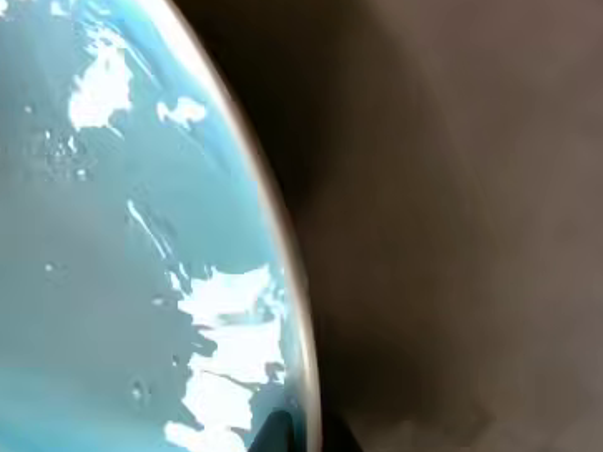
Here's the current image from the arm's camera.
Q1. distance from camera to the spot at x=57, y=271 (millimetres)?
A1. 99

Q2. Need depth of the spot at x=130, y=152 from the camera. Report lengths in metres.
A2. 0.088

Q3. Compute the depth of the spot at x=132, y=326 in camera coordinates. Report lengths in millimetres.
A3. 96

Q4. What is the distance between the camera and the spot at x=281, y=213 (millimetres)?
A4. 84

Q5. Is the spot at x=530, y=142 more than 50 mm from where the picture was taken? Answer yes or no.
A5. yes

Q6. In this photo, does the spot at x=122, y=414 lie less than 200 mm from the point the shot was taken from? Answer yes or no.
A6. yes

